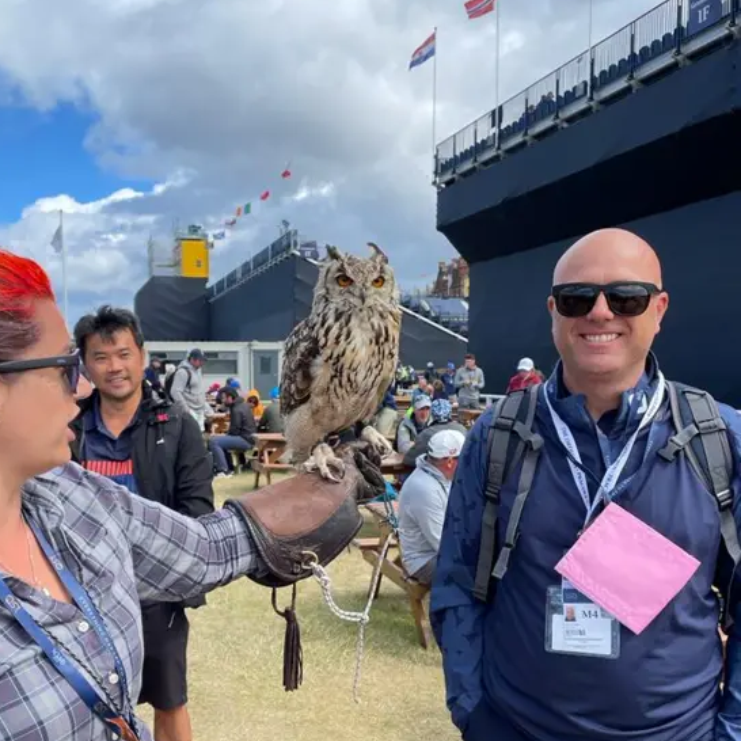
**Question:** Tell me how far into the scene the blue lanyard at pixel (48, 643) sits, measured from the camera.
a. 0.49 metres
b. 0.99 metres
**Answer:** b. 0.99 metres

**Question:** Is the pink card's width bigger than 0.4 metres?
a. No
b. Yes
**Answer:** a. No

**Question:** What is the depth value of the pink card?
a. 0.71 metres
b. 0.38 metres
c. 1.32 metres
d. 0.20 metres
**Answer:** c. 1.32 metres

